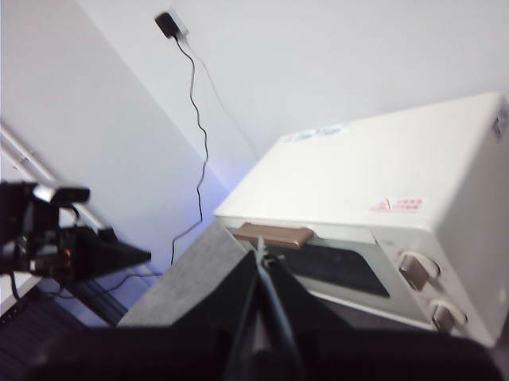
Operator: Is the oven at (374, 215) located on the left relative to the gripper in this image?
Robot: No.
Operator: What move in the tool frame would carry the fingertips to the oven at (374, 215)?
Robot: Right: 10.8 cm; down: 7.3 cm; forward: 19.0 cm.
